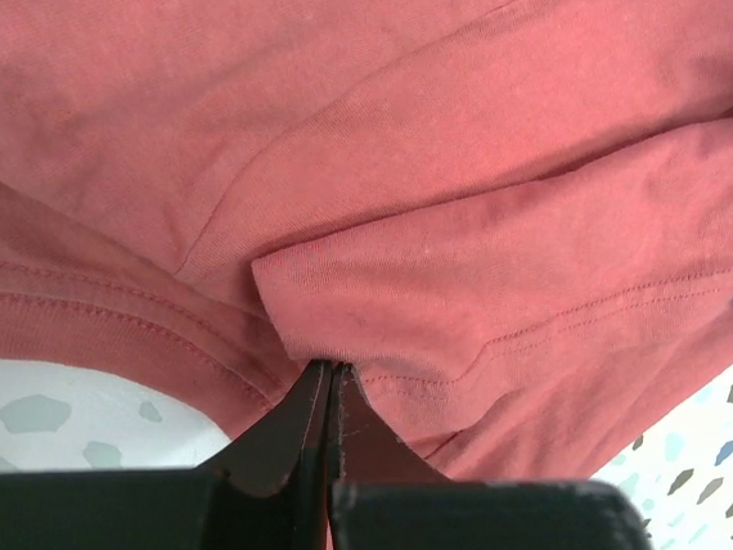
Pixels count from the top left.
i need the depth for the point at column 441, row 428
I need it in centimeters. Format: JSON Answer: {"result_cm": 16.9}
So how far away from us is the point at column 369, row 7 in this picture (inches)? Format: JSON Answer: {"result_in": 5.0}
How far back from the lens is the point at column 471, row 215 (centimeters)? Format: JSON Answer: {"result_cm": 15.2}
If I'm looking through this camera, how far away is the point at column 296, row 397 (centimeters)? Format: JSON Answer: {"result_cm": 10.8}
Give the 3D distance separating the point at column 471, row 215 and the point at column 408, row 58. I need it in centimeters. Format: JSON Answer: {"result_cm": 4.8}
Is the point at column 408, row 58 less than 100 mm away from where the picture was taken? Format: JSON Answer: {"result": false}
